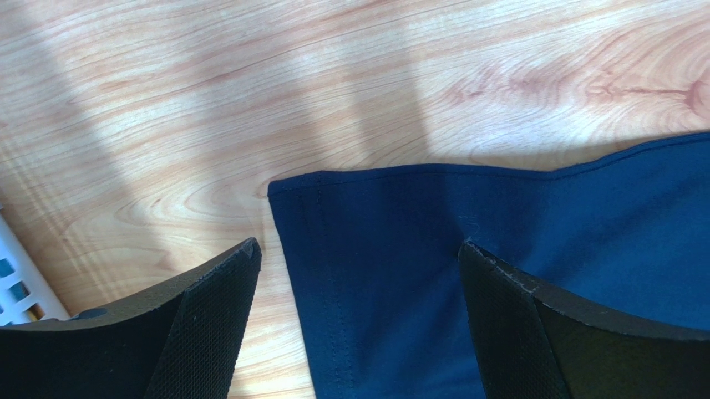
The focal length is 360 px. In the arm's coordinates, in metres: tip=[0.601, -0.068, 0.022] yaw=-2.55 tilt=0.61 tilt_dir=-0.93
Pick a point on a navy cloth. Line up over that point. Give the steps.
Navy cloth: pixel (597, 223)
Spot straight below the gripper: (358, 246)
Offset right in the picture ≈ 0.097 m
Offset up in the picture ≈ 0.013 m
Picture right, in the arm's axes = (cos(yaw), sin(yaw)) = (cos(-2.55), sin(-2.55)) = (-0.830, -0.558)
Picture up, in the arm's axes = (-sin(yaw), cos(yaw)) = (0.558, -0.830)
Move = offset right · picture right + offset up · picture up = 0.097 · (-0.830, -0.558) + 0.013 · (0.558, -0.830) = (-0.073, -0.065) m
New position = tip + move = (0.601, -0.068) + (-0.073, -0.065) = (0.528, -0.133) m
Length of the move = √((-0.073)² + (-0.065)²) = 0.098 m
Lined up before the move (within 0.02 m)? 0.098 ≥ 0.02, so no
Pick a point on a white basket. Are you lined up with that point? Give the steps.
White basket: pixel (30, 303)
Spot straight below the gripper: (358, 246)
Offset right in the picture ≈ -0.130 m
Offset up in the picture ≈ -0.019 m
Picture right, in the arm's axes = (cos(yaw), sin(yaw)) = (cos(-2.55), sin(-2.55)) = (-0.830, -0.558)
Picture up, in the arm's axes = (-sin(yaw), cos(yaw)) = (0.558, -0.830)
Move = offset right · picture right + offset up · picture up = -0.130 · (-0.830, -0.558) + (-0.019) · (0.558, -0.830) = (0.097, 0.088) m
New position = tip + move = (0.601, -0.068) + (0.097, 0.088) = (0.698, 0.020) m
Length of the move = √(0.097² + 0.088²) = 0.131 m
Lined up (within 0.02 m)? 0.131 ≥ 0.02, so no
